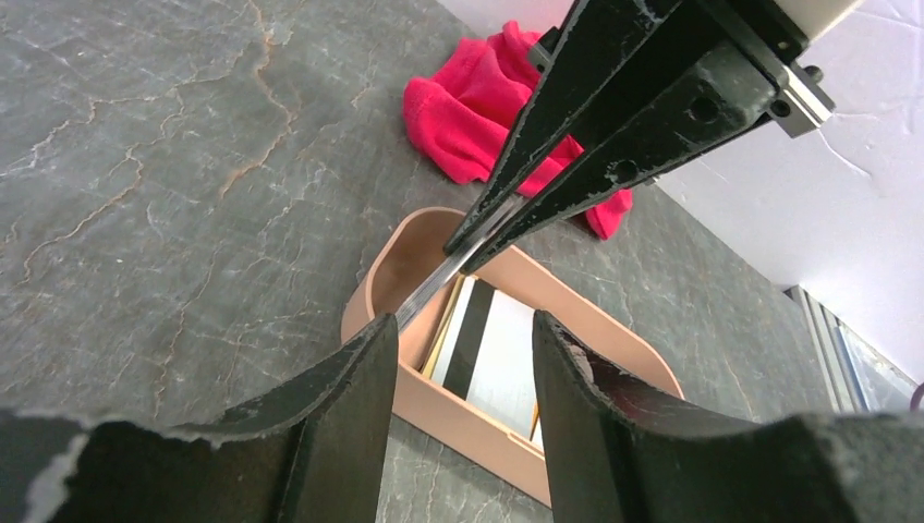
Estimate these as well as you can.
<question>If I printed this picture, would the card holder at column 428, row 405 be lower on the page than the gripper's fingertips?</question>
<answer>yes</answer>
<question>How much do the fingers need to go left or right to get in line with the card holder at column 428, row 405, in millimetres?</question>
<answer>left: 15</answer>
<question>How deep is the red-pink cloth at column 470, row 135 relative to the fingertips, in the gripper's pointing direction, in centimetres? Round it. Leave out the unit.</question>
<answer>19</answer>
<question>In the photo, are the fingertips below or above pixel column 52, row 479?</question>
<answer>above</answer>
